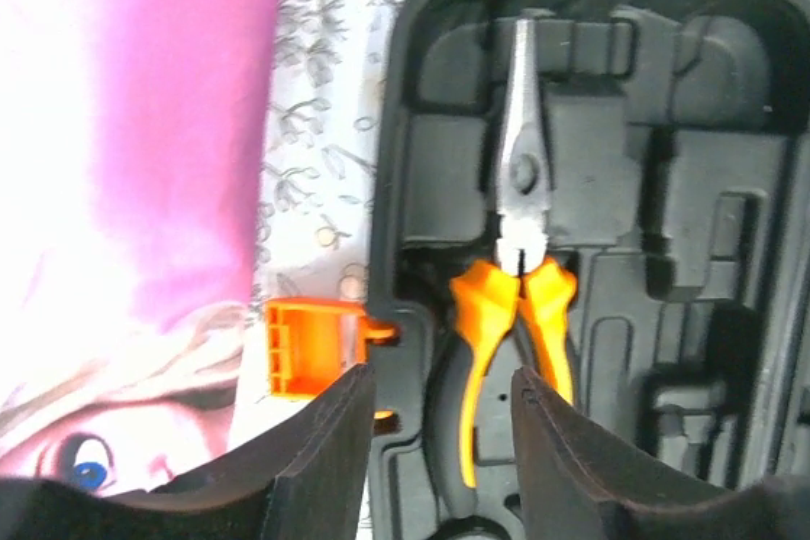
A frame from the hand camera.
Distance from the jaw tips to the orange latch at x=307, y=329 along the approach axis? -> 4.4 cm
Which direction and how far sideways to align the fingertips with the black tool case at x=732, y=155? -> 9.7 cm to the right
How far must the end effector move forward until its tips are level with the black tool case at x=732, y=155? -> 7.8 cm
can u tell if the orange latch at x=307, y=329 is left or right of gripper -> left
